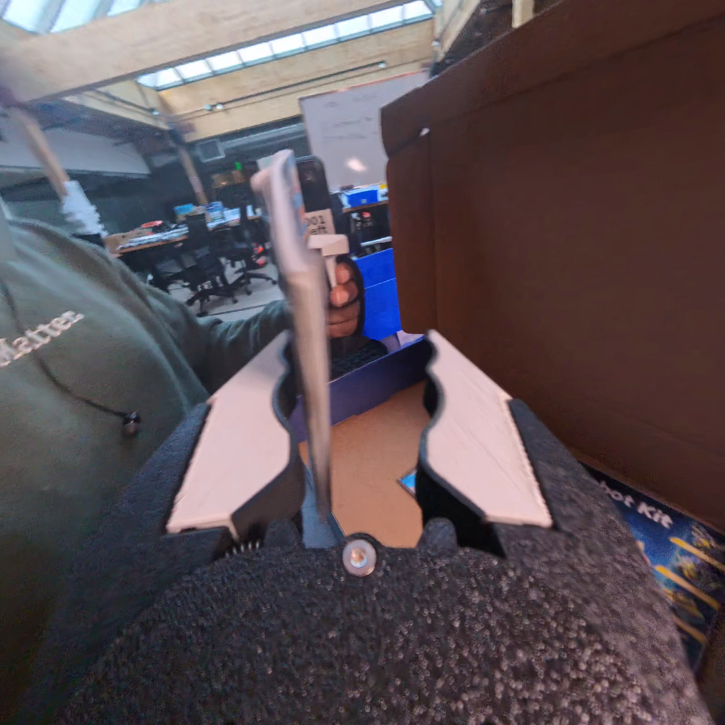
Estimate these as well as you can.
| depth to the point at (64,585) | 197 mm |
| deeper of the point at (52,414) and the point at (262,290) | the point at (262,290) |
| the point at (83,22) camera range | 4304 mm |
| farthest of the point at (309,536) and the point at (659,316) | the point at (309,536) |
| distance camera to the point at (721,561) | 186 mm |
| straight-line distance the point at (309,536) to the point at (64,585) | 159 mm |
